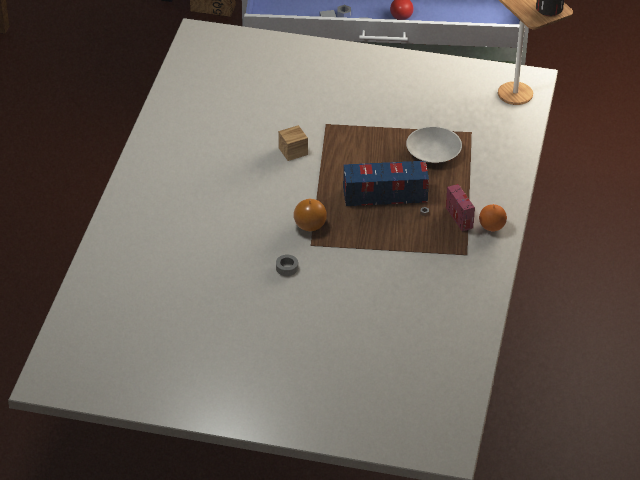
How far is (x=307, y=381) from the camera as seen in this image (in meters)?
4.08

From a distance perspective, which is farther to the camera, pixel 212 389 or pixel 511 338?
pixel 511 338

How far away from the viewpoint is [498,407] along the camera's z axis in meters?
4.84

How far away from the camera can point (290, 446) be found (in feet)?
12.96

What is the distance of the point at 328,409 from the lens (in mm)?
4026

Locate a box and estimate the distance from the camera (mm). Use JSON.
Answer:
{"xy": [385, 183], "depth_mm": 4456}

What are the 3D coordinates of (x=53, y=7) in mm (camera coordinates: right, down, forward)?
(-863, -753, 6094)

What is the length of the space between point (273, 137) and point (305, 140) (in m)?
0.12

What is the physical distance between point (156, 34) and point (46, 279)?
3.741 feet

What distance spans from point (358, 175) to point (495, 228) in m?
0.35

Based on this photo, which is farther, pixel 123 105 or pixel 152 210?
pixel 123 105

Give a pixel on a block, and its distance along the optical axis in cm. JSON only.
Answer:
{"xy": [293, 143], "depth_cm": 458.7}

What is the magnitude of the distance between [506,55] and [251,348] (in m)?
1.75

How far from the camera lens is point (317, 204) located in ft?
14.43

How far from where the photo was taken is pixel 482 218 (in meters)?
4.41

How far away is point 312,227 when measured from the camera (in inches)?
173.04

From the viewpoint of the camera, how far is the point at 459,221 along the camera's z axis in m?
4.43

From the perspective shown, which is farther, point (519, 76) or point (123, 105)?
point (123, 105)

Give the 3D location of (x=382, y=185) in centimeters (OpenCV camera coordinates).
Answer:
(14.8, -12.9, 445.9)
